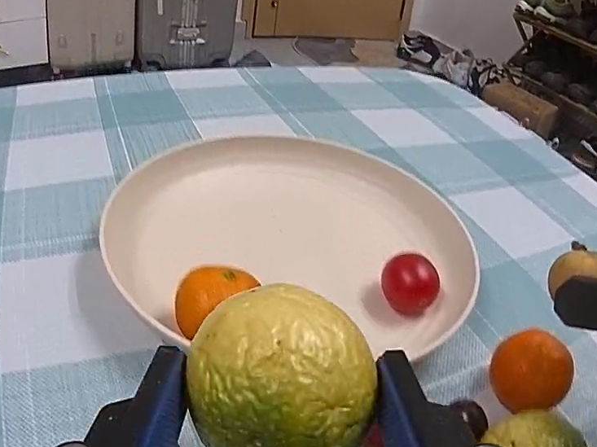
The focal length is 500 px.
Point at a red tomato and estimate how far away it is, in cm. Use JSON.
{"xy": [409, 280], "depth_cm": 29.4}
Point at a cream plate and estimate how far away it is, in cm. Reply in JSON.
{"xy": [314, 214], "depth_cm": 37.8}
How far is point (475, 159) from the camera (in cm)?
52.2
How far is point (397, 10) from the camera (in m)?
2.77
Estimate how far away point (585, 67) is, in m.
1.84
